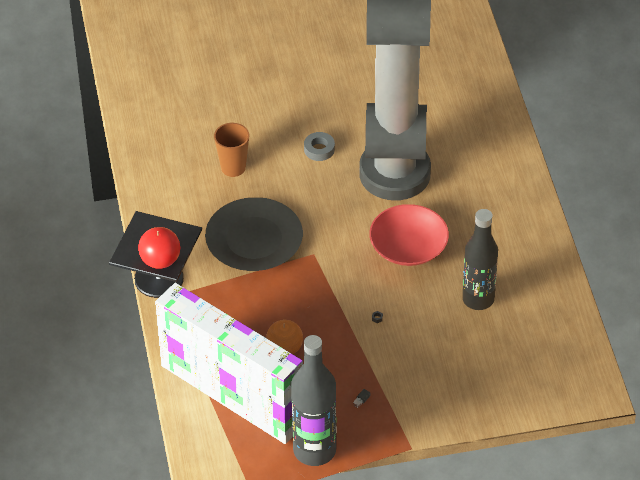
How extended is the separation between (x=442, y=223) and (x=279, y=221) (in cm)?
31.0

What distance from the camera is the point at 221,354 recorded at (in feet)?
13.383

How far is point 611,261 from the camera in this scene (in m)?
5.621

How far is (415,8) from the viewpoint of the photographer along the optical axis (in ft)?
13.746

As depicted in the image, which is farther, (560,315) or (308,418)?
(560,315)

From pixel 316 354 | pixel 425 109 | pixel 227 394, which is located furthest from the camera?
pixel 425 109

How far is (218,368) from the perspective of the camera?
4.118 m

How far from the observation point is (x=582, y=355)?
167.77 inches

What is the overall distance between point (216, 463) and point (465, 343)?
0.519 metres

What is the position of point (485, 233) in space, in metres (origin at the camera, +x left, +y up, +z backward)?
(-0.295, 0.012, -4.192)

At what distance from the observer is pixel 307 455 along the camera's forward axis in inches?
160.82

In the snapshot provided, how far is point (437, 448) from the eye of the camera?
4132mm

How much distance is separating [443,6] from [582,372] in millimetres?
980

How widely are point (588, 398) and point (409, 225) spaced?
512 millimetres

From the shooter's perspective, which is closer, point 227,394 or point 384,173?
point 227,394

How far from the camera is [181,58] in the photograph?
4.769 m

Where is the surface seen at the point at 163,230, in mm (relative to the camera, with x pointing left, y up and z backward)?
(283, 17, -4243)
